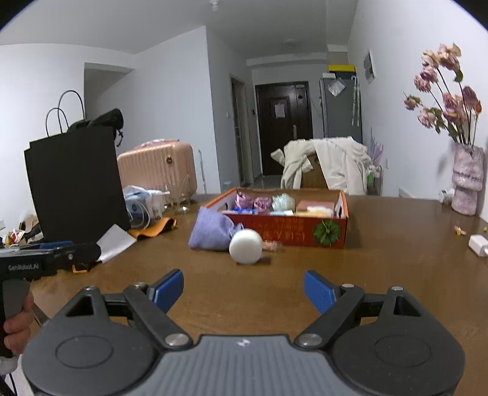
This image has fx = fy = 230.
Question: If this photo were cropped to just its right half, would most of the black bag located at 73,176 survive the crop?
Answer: No

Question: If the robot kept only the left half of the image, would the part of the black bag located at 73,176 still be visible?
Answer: Yes

